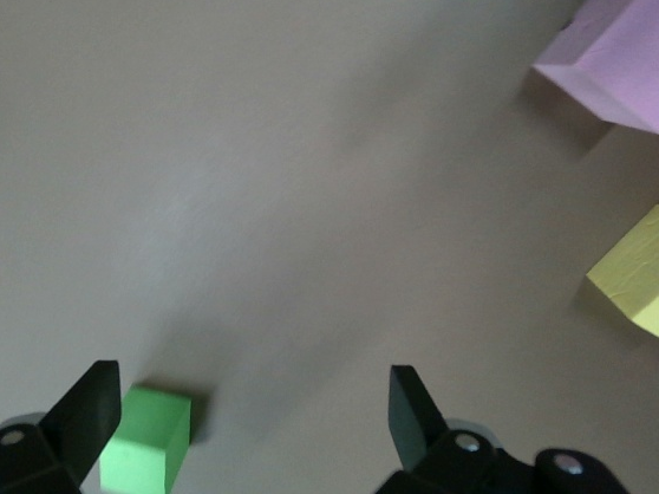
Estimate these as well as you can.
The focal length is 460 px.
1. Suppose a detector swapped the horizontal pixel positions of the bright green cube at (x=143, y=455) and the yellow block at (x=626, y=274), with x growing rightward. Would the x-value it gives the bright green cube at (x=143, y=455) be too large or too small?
too large
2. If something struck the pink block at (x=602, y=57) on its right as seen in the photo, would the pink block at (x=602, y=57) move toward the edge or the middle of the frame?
the middle
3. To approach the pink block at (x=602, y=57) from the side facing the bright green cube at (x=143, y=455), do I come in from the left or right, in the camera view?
left
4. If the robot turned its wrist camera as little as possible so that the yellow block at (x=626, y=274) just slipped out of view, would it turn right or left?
left
